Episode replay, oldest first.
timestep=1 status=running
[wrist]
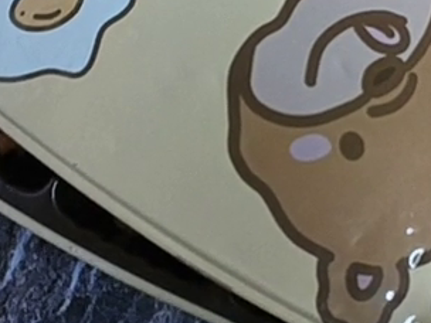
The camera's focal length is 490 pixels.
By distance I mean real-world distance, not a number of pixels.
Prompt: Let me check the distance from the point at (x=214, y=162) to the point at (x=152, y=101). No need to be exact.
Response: approximately 17 mm

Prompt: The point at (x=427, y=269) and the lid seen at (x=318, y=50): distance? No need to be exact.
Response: approximately 52 mm

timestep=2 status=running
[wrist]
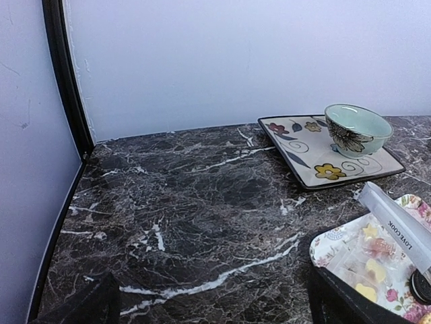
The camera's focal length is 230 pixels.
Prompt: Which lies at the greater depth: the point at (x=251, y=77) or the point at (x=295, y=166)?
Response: the point at (x=251, y=77)

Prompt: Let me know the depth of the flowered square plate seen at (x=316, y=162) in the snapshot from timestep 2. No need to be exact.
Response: approximately 325 mm

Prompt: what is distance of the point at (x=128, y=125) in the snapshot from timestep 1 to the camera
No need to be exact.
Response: approximately 94 mm

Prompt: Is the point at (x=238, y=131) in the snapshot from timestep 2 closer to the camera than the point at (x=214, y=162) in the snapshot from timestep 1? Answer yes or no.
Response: no

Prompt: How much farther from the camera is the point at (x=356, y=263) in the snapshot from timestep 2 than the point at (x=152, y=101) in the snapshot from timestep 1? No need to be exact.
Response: 88 mm

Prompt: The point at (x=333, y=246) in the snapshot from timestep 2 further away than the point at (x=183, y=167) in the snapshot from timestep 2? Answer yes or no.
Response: no

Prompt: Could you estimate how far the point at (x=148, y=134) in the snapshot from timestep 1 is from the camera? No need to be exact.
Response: approximately 94 mm

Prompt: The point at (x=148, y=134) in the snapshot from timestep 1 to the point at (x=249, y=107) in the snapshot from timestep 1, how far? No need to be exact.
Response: approximately 21 mm

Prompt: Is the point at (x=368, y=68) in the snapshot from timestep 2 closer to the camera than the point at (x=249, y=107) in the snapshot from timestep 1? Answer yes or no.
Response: no

